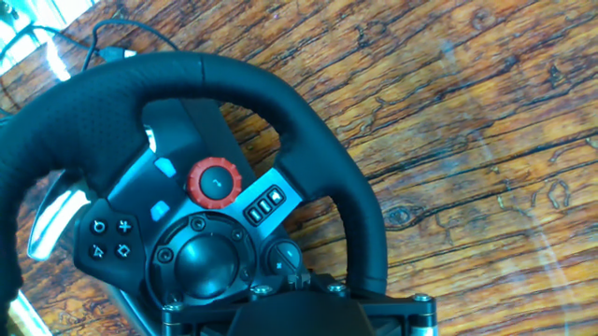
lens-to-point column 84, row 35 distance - 16.7 inches
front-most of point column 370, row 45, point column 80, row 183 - point column 80, row 183
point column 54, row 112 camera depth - 9.0 inches
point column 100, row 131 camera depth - 9.5 inches
